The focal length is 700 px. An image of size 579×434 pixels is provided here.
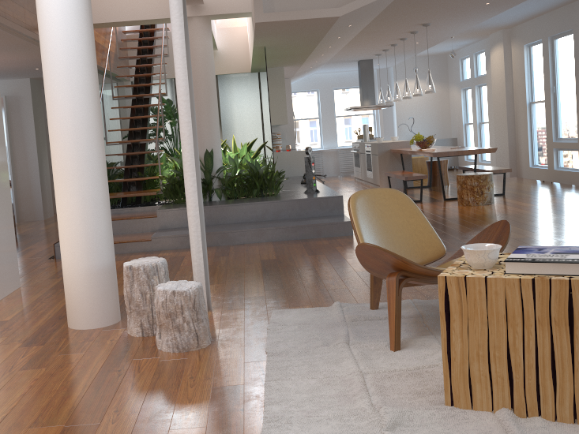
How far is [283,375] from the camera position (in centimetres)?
320

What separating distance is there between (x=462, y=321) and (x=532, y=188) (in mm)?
8655

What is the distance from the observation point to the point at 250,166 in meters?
8.54

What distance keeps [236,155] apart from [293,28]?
1.73 m

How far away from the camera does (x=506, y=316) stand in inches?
102

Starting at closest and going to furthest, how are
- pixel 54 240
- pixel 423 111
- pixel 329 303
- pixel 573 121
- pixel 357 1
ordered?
pixel 329 303
pixel 357 1
pixel 54 240
pixel 573 121
pixel 423 111

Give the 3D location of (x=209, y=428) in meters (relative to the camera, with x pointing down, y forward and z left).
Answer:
(0.80, 2.69, 0.30)

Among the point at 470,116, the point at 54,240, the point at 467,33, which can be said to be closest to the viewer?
the point at 54,240

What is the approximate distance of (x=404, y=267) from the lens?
347cm

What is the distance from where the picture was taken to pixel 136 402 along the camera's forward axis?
118 inches

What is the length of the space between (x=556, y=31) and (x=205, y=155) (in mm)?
6193

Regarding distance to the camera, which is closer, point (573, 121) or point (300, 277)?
point (300, 277)

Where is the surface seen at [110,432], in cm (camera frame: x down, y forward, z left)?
(83, 271, 69)

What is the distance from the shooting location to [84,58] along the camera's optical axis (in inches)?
163

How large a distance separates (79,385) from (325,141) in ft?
47.1

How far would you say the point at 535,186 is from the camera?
11.0 metres

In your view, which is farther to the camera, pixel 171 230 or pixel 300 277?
pixel 171 230

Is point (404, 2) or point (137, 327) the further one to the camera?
point (404, 2)

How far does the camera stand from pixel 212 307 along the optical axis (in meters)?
4.61

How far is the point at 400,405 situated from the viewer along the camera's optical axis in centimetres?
278

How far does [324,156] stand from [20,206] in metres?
8.00

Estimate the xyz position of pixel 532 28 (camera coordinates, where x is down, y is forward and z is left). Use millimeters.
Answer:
(-3163, 11800, -4064)

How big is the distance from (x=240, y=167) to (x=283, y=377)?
226 inches
